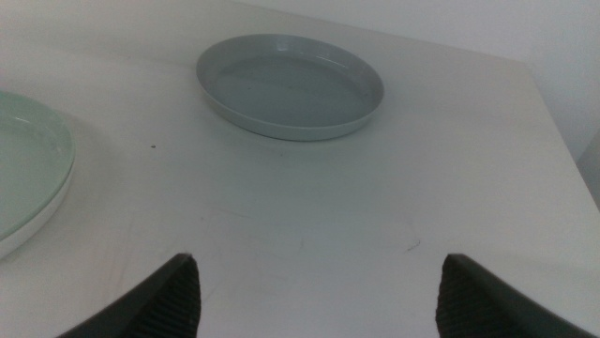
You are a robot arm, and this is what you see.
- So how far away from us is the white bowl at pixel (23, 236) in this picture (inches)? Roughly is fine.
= 10
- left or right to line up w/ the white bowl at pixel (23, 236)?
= left
